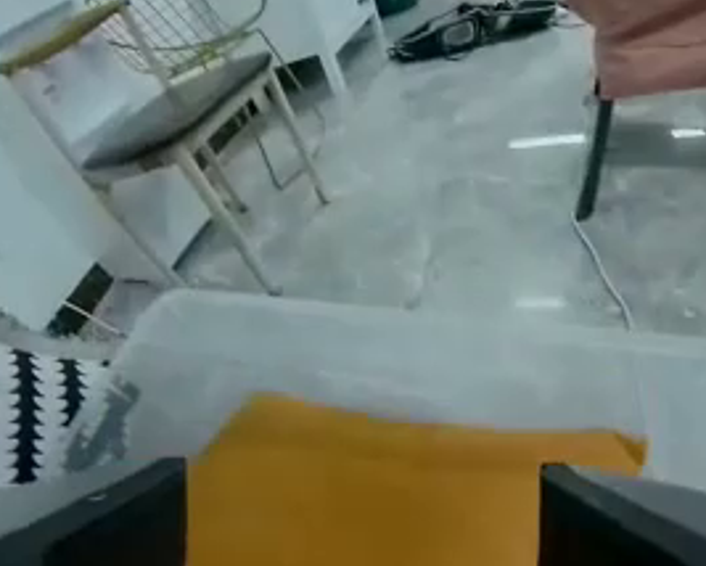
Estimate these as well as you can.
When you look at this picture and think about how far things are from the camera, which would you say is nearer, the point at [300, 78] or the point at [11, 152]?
The point at [11, 152].
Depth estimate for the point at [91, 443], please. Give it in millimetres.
~394 millimeters.
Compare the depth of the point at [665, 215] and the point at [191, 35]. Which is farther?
The point at [191, 35].
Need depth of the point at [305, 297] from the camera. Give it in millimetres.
~869 millimeters.
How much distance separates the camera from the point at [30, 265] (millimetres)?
~957 millimeters.
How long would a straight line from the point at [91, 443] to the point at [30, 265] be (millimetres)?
~863 millimeters.
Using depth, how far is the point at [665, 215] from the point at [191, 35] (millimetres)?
~1808 millimeters.
